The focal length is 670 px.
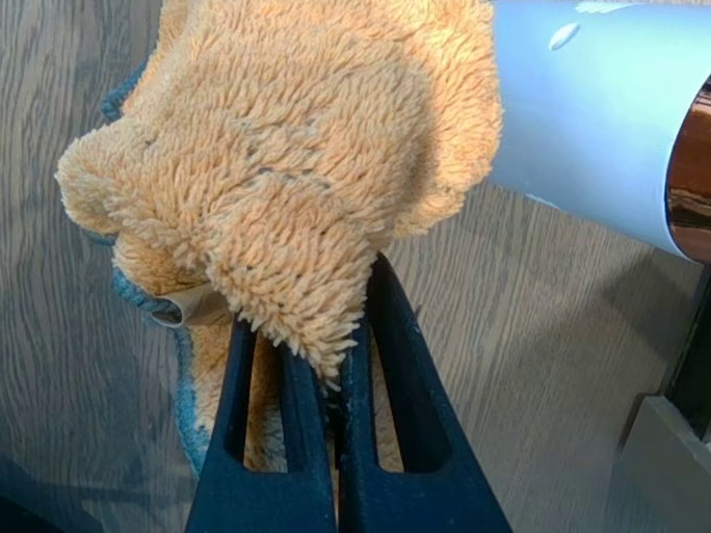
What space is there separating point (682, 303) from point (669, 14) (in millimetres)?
301

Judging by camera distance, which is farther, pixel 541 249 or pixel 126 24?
pixel 541 249

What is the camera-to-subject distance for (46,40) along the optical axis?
362 mm

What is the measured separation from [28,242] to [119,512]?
228 mm

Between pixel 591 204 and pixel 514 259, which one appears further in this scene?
pixel 514 259

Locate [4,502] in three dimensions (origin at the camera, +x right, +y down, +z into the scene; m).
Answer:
(-0.244, 0.165, 0.427)

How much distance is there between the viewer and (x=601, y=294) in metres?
0.467

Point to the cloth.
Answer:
(292,109)

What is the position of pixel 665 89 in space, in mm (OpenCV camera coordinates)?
(86, -50, 200)

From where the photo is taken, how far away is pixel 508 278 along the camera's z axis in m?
0.453

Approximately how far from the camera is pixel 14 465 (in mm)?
468

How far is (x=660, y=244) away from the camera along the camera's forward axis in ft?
0.738

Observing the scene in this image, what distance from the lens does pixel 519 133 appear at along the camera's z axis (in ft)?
0.811

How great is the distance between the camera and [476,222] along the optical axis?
436 millimetres

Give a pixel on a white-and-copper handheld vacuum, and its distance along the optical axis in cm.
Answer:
[612,109], 21.3 cm

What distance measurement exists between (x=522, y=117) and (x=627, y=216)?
5.0 cm

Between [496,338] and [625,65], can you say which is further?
[496,338]

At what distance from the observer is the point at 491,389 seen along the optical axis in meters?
0.485
